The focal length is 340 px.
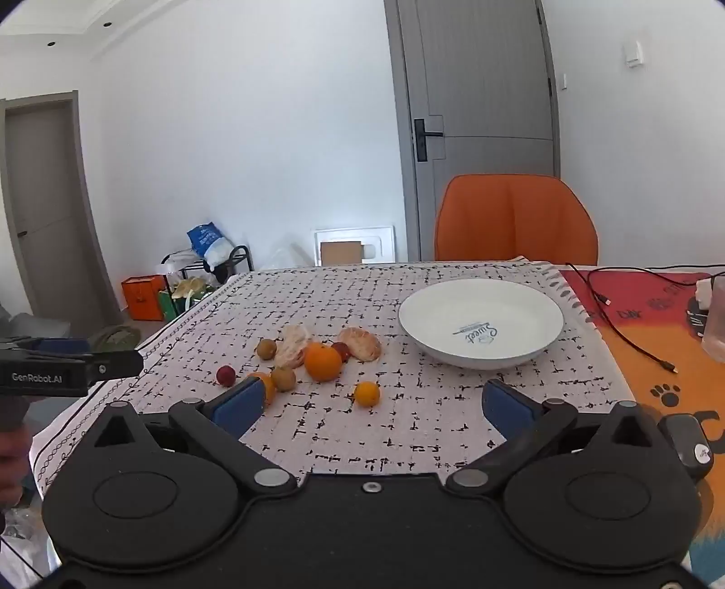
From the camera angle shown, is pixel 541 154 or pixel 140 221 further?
pixel 140 221

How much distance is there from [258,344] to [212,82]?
6.757 feet

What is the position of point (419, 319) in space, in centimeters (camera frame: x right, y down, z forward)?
(6.1, 2.7, 43.0)

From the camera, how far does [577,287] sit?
0.51 m

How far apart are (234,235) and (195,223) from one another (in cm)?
33.3

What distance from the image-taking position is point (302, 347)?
0.40 m

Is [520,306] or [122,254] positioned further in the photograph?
[122,254]

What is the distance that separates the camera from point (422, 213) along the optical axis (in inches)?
71.26

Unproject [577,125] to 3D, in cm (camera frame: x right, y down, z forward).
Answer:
(98.1, -82.8, 124.4)

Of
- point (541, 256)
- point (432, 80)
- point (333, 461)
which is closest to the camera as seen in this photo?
point (333, 461)

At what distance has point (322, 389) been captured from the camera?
13.79 inches

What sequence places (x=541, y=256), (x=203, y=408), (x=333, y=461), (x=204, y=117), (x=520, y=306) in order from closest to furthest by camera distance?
(x=203, y=408) → (x=333, y=461) → (x=520, y=306) → (x=541, y=256) → (x=204, y=117)

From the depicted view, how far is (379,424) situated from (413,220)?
165.0 centimetres

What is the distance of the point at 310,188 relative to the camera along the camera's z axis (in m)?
1.87

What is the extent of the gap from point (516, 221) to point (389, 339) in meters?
0.66

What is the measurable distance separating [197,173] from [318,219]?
913 millimetres

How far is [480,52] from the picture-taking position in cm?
138.1

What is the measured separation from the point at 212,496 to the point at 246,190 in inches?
84.36

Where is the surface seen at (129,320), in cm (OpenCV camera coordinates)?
(-204.9, 18.4, 232.9)

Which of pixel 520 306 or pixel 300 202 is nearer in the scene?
pixel 520 306

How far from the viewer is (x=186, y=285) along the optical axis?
2.07m

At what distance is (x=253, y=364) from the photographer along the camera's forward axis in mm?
404

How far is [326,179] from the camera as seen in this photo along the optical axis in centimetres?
183.0
